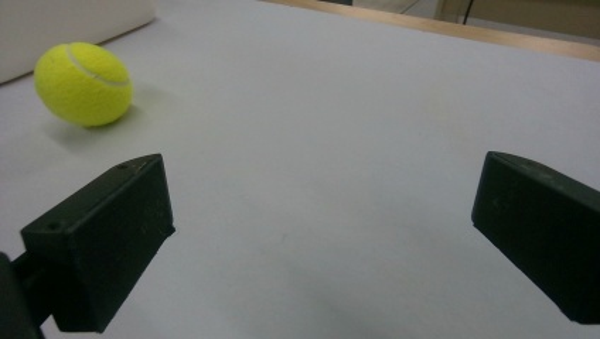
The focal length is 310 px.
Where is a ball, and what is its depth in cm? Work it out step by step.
Location: (84, 84)
Opposite edges: (83, 43), (83, 126)
Size in the image = 126 - 43 = 83 px
True size: about 6.4 cm
Depth = focal length * true size / size in the image = 310 * 6.4 / 83 = 23.9 cm
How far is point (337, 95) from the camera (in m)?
0.287
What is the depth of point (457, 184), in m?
0.206
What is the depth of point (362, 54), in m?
0.345
